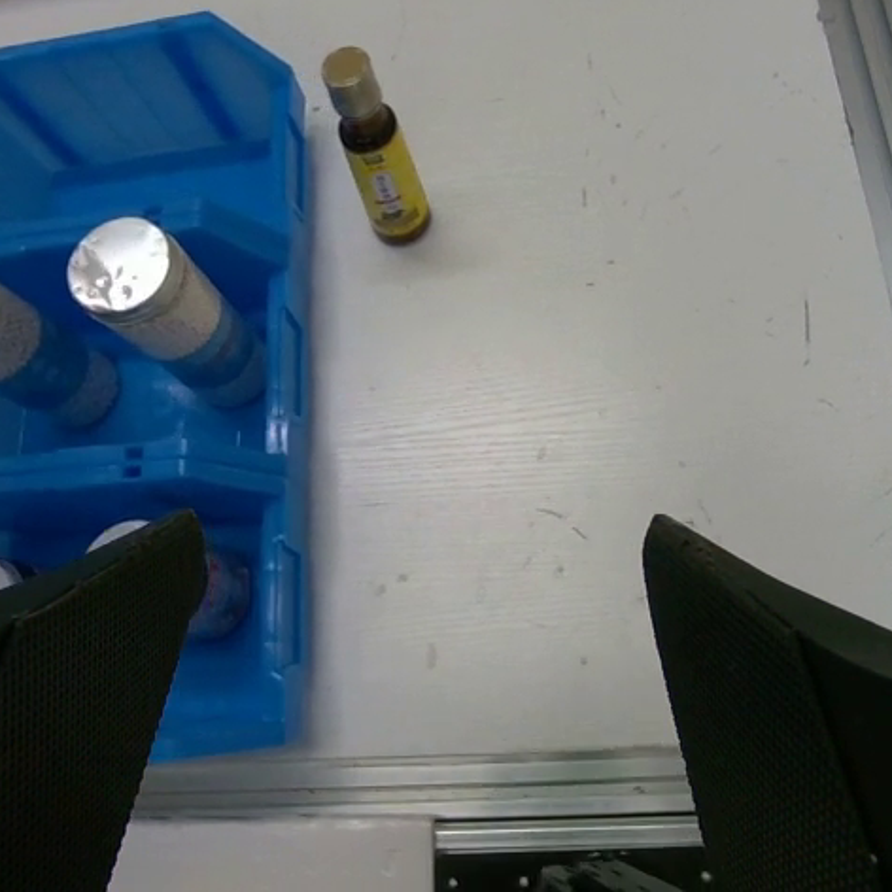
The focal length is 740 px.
Input: The gold cap closer than 0.25 meters to the fingertips?
Output: no
Input: Tell me the gap between the fingertips and the silver-lidded jar seen at 135,278.
Output: It's 0.297 meters.
Input: What's the z-distance of the brown bottle seen at 390,191 from the camera?
Output: Roughly 0.480 meters.
Input: Work out how far left or right the brown bottle seen at 390,191 is from the claw.
Output: 0.036 meters to the left to line up with the brown bottle seen at 390,191.
